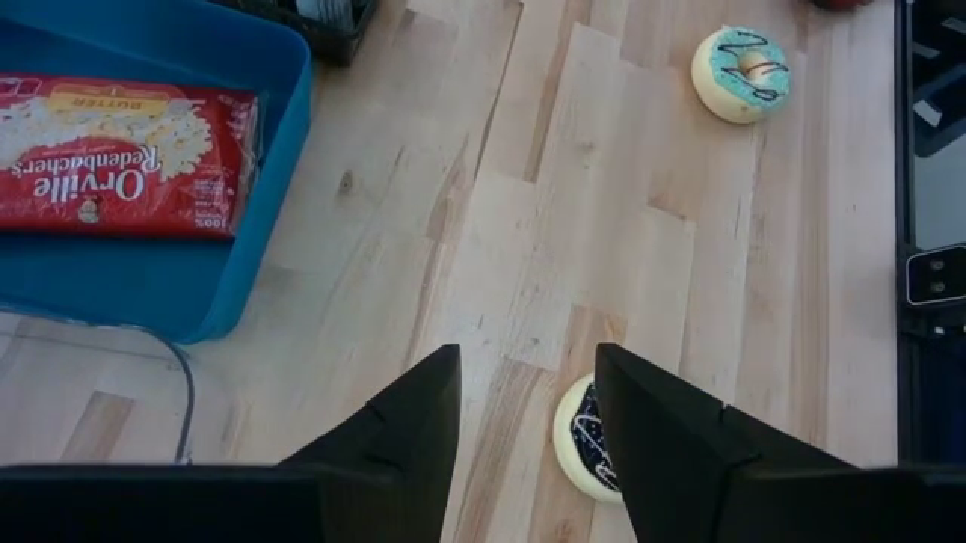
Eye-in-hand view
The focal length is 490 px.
Should the red snack bag near (x=129, y=153) be slid right or left to be centred horizontally, assuming the camera doesn't move? right
what vertical direction in the picture gets the gripper closer to the red snack bag near (x=129, y=153), down or up? up
Is the blue tray near (x=169, y=287) situated farther than 100 mm from the tips of the gripper's fingers, straight-line? True or false? True
Moving 400 mm along the pointing direction, do the gripper's fingertips overshoot the red snack bag near (x=129, y=153)? True or false? True
